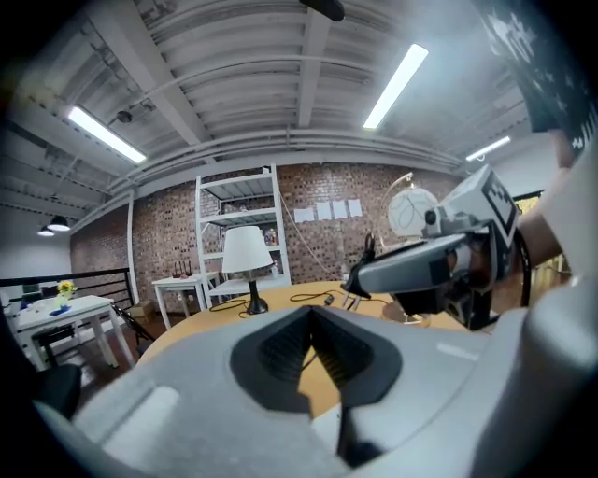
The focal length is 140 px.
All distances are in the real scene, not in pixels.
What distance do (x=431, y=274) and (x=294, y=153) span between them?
2.43m

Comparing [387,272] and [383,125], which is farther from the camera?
[383,125]

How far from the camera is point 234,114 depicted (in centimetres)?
139.8

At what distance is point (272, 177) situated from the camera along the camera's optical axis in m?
1.42

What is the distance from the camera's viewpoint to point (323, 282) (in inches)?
33.16

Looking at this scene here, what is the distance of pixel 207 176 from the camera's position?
1883mm

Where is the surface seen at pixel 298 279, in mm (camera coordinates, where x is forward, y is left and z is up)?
(1961, 67, -614)

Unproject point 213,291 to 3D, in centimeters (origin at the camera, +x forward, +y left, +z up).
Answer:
(129.4, 96.0, -58.7)

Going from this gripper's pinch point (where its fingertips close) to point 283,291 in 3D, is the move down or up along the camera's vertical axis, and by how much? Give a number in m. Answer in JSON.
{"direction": "down", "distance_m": 0.260}

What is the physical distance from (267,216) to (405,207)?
1.50 meters

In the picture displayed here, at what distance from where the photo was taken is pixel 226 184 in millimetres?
1408

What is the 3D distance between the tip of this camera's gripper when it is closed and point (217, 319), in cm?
56.4

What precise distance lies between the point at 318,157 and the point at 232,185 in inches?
56.26

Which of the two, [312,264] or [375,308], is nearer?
[375,308]

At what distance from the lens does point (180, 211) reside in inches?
70.83

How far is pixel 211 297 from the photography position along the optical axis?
171.2 centimetres

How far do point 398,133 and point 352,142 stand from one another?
3.143 feet

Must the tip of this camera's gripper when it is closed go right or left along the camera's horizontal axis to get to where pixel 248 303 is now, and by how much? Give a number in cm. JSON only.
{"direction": "left", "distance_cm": 27.4}

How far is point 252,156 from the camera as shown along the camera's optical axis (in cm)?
197.7

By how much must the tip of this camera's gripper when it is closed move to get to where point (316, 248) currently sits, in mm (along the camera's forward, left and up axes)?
(1926, -184, -119)

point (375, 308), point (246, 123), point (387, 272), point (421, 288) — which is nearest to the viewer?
point (421, 288)

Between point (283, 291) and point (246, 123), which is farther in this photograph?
point (246, 123)

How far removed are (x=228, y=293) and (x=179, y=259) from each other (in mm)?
1240

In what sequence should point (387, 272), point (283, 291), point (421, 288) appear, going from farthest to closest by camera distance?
point (283, 291), point (387, 272), point (421, 288)

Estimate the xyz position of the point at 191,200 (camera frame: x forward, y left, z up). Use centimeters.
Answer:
(183.8, 178.0, 58.7)

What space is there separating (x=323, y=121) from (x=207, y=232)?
95.94 inches

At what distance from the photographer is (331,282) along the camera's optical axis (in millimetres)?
823
